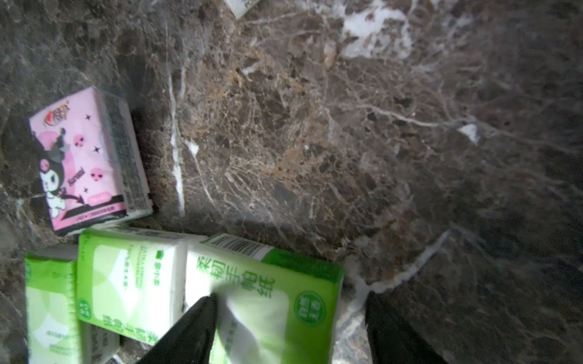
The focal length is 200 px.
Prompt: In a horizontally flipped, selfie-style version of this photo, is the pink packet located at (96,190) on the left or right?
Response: Right

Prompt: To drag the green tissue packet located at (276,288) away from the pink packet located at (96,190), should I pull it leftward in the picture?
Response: No

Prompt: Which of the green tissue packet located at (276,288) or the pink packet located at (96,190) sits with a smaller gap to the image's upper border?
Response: The pink packet

